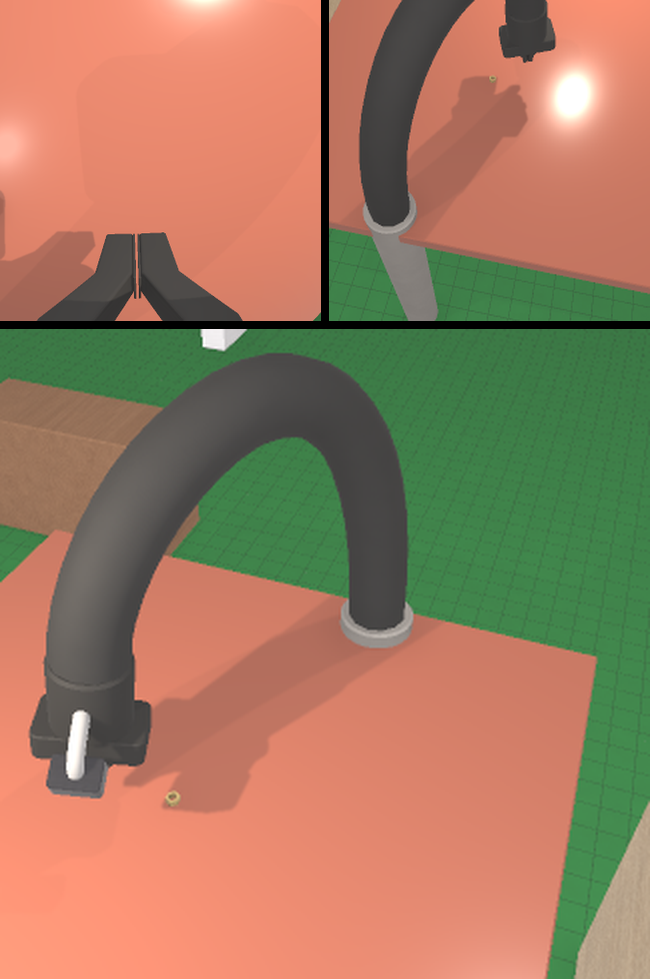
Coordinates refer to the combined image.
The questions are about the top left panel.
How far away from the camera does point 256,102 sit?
122mm

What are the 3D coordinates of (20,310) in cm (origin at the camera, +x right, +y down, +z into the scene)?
(-9.4, 10.4, 13.6)

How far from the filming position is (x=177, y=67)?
107 millimetres

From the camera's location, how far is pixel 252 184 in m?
0.139

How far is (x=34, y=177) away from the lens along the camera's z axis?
0.355 ft

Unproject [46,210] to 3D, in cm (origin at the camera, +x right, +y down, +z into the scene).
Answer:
(-5.6, 2.5, 11.6)

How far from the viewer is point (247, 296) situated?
7.16 inches

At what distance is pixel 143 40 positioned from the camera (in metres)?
0.100

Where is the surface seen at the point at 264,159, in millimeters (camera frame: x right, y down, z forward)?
(58, -1, 135)

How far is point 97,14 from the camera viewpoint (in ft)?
0.300

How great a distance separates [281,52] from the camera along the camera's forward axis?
116 millimetres

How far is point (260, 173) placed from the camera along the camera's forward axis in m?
0.138
